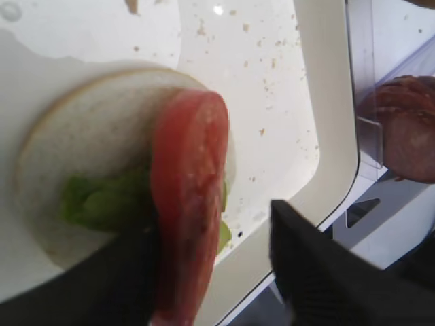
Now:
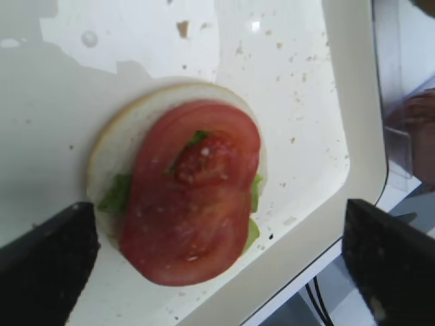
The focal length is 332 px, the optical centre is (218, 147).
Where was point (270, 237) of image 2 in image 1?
[239, 234]
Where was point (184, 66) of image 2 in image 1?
[136, 48]
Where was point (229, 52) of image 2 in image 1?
[189, 33]
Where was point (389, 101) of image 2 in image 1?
[361, 88]
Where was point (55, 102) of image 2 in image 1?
out of view
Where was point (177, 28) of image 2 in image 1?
[125, 3]
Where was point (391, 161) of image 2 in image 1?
[362, 151]
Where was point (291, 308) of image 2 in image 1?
[260, 300]
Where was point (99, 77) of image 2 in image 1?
[27, 61]
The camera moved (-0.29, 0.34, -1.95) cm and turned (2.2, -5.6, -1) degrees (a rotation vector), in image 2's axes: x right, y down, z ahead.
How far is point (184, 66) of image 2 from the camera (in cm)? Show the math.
Match in image 1: (136, 48)
Lens distortion: small
Corrected for the turn = (136, 48) rotated by (-2.2, 5.6, 1) degrees = (172, 62)
Shift in x = 172 - 184 = -12 px
Pixels from centre = 172 - 218 = -46 px
Depth = (focal length * move right - pixels from centre * move ahead) / shift = (332 * (-0.29) - (-46) * (-1.95)) / (-12) = (-96.28 - 89.7) / (-12) = -185.98 / (-12) = 15.5 cm
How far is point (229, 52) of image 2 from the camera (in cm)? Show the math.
Match in image 1: (189, 33)
Lens distortion: small
Corrected for the turn = (189, 33) rotated by (-2.2, 5.6, 1) degrees = (224, 47)
Shift in x = 224 - 229 = -5 px, too small to triangulate
Estimated depth ≈ 16.4 cm
